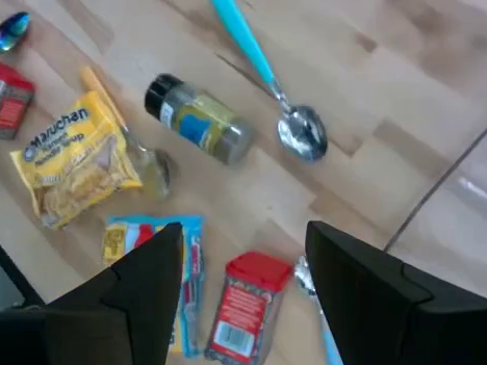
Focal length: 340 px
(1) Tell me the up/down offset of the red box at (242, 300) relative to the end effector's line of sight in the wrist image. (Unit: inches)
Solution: Down by 4.7in.
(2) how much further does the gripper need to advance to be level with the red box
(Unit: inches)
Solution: 4.6in.
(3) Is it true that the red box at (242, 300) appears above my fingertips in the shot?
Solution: No.
